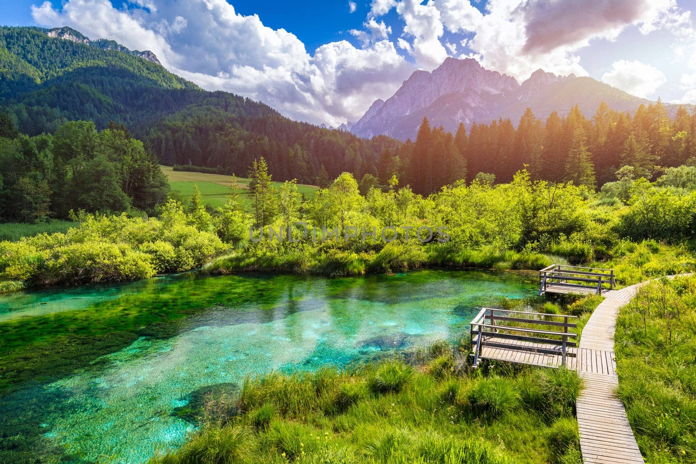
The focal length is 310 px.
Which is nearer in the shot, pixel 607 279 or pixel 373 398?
pixel 373 398

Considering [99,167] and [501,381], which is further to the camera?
[99,167]

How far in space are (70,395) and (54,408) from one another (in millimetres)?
839

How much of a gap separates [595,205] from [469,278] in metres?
33.7

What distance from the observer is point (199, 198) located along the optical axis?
54.3 meters

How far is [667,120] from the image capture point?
75250 millimetres

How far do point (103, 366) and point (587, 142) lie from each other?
97197mm

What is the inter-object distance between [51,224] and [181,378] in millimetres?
55773

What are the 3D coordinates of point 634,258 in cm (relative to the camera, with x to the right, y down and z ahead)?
(2030, 188, 2236)

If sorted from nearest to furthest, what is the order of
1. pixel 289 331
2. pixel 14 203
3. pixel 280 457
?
pixel 280 457
pixel 289 331
pixel 14 203

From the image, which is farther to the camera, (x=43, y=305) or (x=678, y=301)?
(x=43, y=305)

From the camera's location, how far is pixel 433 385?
9188mm

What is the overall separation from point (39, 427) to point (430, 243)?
3202 cm

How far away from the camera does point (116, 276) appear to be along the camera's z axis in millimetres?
29250

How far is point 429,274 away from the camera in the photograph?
92.8 ft

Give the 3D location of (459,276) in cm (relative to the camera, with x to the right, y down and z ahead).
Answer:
(956, 380, 2700)

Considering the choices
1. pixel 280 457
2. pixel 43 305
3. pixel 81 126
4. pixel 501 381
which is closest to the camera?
pixel 280 457

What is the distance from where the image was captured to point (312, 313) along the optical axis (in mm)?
19422

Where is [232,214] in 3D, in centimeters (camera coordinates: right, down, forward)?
(-1633, -246, 4453)

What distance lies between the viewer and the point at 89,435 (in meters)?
8.88

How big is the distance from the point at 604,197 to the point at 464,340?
163 ft

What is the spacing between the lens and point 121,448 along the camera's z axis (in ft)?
27.2

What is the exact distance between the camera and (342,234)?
34844 millimetres
